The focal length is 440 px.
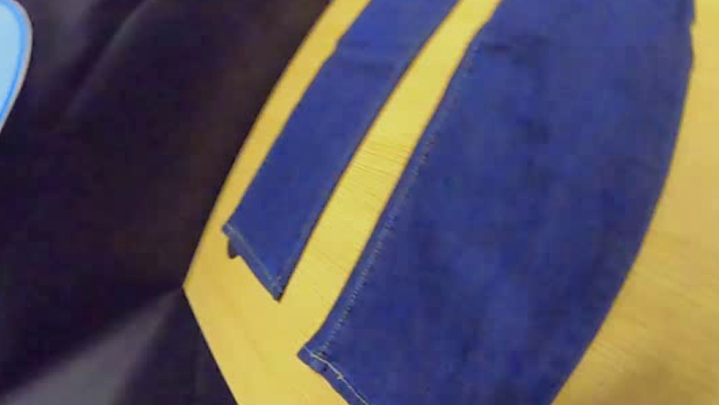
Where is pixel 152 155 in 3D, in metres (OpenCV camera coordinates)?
(-0.258, -0.077, 0.505)

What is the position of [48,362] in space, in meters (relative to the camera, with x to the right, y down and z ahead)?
(-0.432, 0.220, 0.445)

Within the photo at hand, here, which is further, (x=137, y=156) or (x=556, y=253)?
(x=137, y=156)

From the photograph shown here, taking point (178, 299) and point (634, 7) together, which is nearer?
point (634, 7)

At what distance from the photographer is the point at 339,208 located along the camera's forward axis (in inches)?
14.93

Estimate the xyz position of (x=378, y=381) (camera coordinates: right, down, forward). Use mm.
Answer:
(12, 134, 266)

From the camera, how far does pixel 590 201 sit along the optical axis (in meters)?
0.204

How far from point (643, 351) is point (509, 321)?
76 mm

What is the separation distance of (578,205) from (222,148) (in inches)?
19.11

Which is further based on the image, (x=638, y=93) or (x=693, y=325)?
(x=638, y=93)

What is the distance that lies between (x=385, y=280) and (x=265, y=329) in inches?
6.74

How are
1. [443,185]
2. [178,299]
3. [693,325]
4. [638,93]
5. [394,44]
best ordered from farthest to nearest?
[178,299] > [394,44] > [443,185] > [638,93] > [693,325]

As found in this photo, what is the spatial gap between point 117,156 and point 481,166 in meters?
0.421

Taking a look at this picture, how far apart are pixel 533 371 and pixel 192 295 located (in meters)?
0.523

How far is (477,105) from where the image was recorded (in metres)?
0.300

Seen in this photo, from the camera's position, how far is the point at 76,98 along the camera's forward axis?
1.359 ft

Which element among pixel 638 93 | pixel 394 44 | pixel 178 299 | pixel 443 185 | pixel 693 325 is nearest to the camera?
pixel 693 325

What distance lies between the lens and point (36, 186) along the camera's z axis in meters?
0.403

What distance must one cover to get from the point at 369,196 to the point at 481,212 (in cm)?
11.9

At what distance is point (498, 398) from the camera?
19.6cm

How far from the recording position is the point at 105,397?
18.34 inches

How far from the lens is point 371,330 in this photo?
0.291 metres

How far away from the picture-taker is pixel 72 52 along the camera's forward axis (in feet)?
1.273
